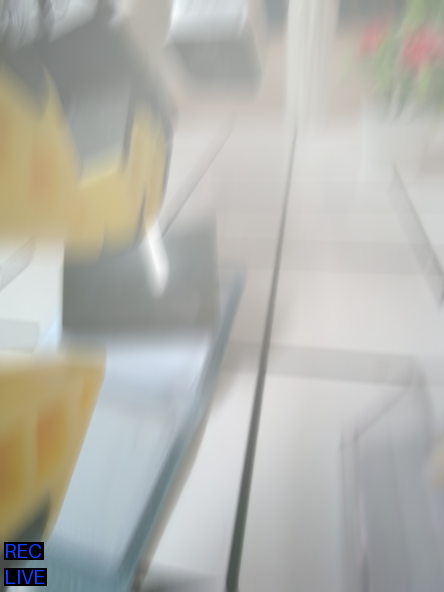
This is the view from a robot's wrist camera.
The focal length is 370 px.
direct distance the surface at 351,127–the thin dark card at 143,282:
17.9 in
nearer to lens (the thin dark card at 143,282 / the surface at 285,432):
the surface at 285,432
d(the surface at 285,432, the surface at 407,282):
5.2 in
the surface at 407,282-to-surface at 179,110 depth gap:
17.1 in
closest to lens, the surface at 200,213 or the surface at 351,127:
the surface at 200,213
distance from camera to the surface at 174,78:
7.9 in
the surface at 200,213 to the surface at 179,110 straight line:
16.7 in
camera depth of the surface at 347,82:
22.9 in
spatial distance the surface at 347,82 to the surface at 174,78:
19.6 in
